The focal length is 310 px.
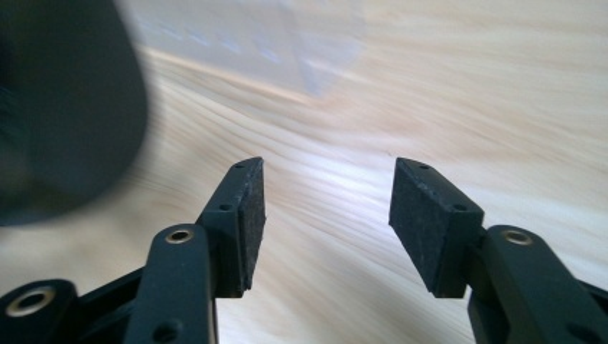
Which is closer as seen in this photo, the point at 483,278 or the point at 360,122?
the point at 483,278

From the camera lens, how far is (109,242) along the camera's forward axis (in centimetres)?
19.4

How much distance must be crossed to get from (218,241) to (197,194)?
13.1 centimetres

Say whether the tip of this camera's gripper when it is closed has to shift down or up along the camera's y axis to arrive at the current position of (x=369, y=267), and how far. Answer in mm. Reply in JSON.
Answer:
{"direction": "down", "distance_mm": 38}

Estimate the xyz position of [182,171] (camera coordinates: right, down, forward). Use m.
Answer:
(-0.082, 0.000, 0.212)

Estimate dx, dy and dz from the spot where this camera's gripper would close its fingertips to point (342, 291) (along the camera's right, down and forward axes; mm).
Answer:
(9, 49, 31)

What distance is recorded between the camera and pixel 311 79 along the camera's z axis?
8.57 inches

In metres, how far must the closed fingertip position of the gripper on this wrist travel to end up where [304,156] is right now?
0.081

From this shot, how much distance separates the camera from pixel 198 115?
241mm

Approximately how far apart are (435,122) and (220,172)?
0.135 m

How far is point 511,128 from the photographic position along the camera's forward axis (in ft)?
0.539

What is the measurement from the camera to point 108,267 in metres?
0.184

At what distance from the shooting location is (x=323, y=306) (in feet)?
0.467

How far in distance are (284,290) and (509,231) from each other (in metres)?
0.107

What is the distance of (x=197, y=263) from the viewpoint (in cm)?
6.1

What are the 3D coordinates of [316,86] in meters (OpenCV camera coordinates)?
(0.009, -0.059, 0.218)

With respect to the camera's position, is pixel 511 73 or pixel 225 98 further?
pixel 225 98

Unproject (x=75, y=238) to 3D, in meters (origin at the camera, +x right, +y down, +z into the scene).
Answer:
(-0.150, 0.044, 0.203)

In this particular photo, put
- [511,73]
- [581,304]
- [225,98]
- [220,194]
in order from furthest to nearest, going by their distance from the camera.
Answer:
[225,98] > [511,73] > [220,194] > [581,304]

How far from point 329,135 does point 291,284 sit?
3.61 inches

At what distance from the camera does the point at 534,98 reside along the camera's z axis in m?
0.170

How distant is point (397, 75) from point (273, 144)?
95 millimetres

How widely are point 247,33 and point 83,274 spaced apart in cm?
18.0

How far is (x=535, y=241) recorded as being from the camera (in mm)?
68

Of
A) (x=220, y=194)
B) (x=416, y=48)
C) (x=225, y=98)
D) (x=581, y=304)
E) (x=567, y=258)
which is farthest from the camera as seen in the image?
(x=225, y=98)

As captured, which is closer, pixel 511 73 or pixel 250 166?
pixel 250 166

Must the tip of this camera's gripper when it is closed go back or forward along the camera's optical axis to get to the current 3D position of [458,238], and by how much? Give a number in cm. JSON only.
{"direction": "back", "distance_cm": 3.8}
